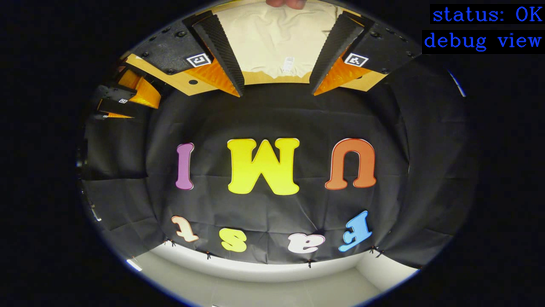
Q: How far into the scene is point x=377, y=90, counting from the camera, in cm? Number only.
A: 56.8
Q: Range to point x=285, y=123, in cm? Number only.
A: 59.1
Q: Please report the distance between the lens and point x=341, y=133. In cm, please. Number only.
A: 58.6
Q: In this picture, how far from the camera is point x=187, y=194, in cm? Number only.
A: 61.2
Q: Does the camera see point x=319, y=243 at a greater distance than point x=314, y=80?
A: Yes.
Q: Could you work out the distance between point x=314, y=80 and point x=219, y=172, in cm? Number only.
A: 61.7
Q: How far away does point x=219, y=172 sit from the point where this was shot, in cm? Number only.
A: 61.5
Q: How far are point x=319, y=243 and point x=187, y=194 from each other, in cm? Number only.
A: 83.1
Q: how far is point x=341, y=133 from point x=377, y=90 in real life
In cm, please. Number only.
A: 44.7
